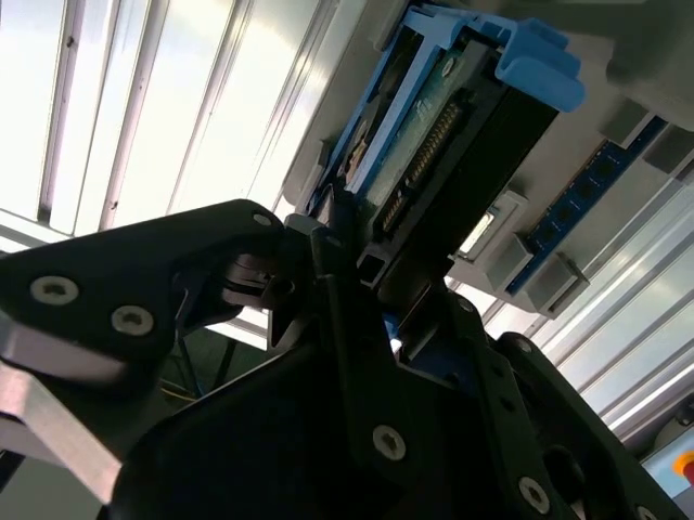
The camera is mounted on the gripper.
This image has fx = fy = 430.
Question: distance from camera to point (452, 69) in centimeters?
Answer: 11.1 centimeters.

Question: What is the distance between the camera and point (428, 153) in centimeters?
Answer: 10.4 centimeters.

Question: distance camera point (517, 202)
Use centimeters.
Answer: 25.9 centimeters.

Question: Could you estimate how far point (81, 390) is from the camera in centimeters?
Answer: 6.4 centimeters.

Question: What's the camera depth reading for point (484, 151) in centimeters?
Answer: 9.7 centimeters.

